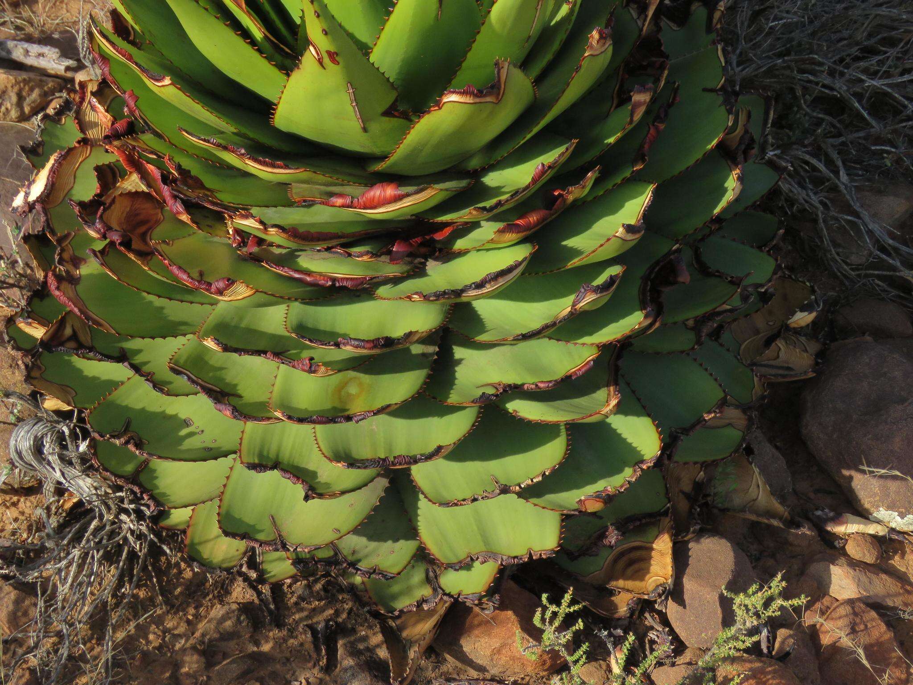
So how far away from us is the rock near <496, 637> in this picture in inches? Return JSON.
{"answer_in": 29.2}

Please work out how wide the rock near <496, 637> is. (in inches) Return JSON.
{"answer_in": 4.1}

